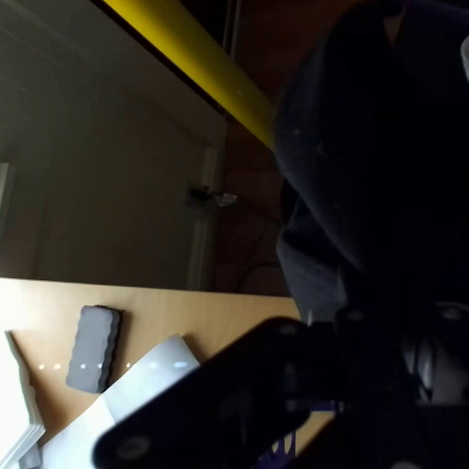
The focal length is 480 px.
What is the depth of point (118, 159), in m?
1.104
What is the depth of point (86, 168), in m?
1.018
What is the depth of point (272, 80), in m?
1.493
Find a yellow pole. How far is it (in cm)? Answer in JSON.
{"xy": [160, 18], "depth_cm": 58.9}
